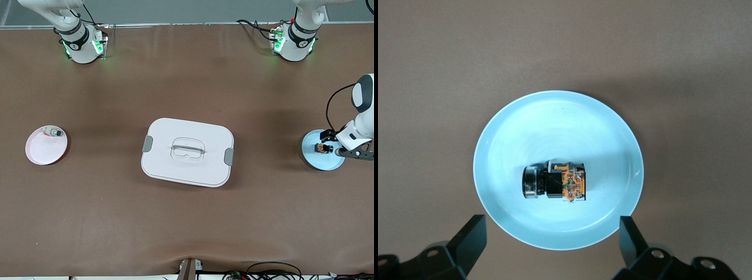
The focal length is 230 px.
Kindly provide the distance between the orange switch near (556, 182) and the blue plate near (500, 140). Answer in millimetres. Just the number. 80
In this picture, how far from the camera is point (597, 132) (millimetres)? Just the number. 247
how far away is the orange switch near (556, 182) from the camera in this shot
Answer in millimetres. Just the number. 234
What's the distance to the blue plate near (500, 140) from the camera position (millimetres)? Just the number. 255
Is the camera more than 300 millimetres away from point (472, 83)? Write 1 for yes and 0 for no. 0
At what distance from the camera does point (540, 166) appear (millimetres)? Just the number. 262
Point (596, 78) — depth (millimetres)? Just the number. 239
